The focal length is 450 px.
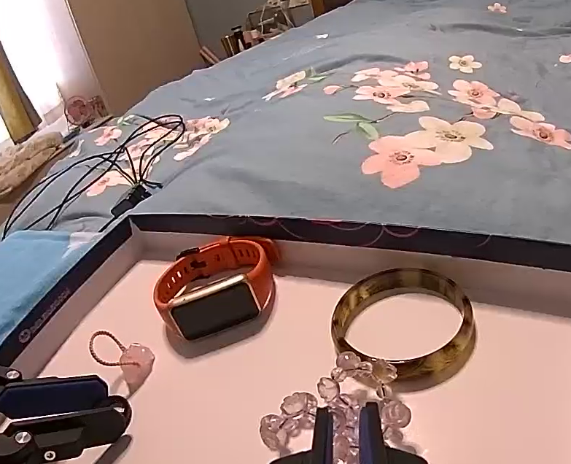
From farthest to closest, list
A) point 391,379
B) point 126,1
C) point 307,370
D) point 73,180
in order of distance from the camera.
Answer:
point 126,1, point 73,180, point 307,370, point 391,379

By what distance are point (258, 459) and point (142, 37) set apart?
276.9 cm

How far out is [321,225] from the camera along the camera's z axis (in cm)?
22.5

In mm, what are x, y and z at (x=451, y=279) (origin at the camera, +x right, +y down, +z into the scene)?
(74, 20, 191)

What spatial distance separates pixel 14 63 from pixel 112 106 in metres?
0.698

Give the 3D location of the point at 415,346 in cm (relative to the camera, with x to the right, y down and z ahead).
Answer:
(5.4, 4.7, 17.7)

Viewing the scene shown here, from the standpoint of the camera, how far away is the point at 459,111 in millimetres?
521

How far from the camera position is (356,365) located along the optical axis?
0.530 ft

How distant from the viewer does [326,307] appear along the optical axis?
0.703 feet

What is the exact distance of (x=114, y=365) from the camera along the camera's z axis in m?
0.223

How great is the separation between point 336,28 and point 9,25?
1946mm

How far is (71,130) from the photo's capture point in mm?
2310

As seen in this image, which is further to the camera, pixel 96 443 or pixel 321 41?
pixel 321 41

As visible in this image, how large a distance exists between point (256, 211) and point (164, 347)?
25.0 cm

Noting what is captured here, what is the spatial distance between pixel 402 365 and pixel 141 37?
2.756 metres

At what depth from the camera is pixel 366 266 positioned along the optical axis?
21.9 cm

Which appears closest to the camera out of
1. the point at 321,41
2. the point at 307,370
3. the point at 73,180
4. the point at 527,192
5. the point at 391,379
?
the point at 391,379

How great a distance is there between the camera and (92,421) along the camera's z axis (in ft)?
0.558

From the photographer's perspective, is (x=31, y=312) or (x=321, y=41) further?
(x=321, y=41)

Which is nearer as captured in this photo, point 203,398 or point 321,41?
point 203,398

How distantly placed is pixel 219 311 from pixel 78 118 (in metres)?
2.575

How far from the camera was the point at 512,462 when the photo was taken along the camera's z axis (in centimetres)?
12.2

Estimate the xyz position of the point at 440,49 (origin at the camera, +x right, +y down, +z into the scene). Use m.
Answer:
(0.285, -0.366, 0.786)
